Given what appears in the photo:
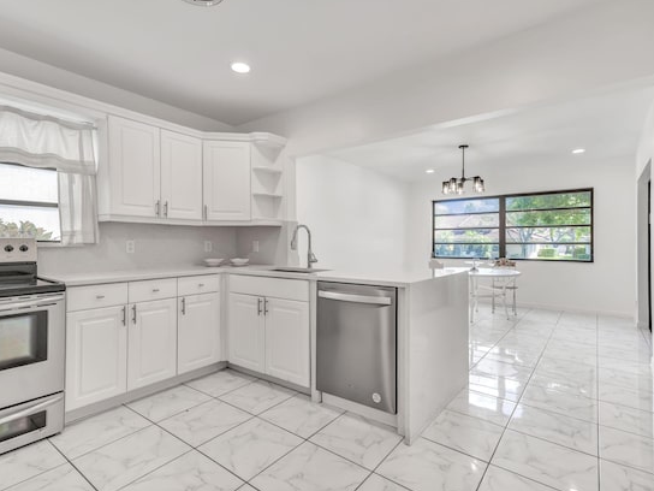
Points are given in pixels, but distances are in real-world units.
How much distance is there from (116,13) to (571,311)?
6946 millimetres

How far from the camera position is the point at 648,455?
189 cm

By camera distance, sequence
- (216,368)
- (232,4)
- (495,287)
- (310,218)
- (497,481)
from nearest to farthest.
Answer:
(497,481)
(232,4)
(216,368)
(310,218)
(495,287)

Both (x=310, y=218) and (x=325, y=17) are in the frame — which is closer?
(x=325, y=17)

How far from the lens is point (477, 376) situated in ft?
10.0

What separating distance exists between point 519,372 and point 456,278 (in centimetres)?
123

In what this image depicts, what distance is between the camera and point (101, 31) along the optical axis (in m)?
2.29

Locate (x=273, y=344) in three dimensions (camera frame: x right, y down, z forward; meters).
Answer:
(-0.43, 0.79, 2.78)

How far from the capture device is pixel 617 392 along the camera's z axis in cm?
269

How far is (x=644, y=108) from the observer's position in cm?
365

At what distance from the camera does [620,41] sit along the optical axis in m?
2.03

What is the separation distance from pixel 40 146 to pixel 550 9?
3.48m

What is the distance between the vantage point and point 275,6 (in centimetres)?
209

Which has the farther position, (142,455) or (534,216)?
(534,216)

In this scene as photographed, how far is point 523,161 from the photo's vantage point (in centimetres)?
597

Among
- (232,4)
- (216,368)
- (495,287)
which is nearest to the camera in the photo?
(232,4)

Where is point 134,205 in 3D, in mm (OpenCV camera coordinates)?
(-1569, -326, 2844)

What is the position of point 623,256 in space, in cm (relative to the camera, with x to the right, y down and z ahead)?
(466, 18, 552)

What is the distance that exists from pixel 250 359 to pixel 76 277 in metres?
1.41

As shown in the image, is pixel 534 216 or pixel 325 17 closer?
pixel 325 17

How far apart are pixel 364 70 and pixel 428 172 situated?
427 cm

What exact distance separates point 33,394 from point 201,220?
1782 millimetres

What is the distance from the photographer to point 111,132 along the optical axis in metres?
2.71
